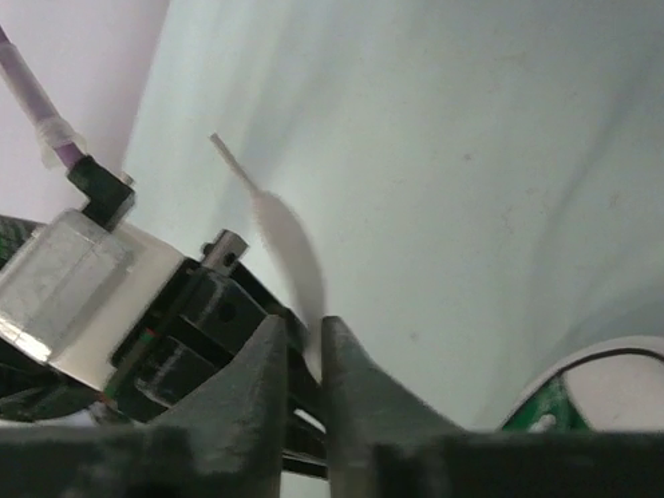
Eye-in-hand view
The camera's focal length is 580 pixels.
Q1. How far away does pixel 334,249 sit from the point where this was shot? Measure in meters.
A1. 0.499 meters.

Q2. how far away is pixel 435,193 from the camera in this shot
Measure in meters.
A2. 0.429 meters.

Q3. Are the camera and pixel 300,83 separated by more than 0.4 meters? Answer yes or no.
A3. Yes.

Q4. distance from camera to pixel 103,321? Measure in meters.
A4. 0.196 meters.

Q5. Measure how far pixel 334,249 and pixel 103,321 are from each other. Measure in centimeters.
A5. 31.4 centimeters.

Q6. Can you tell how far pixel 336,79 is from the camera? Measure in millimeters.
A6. 514 millimeters.

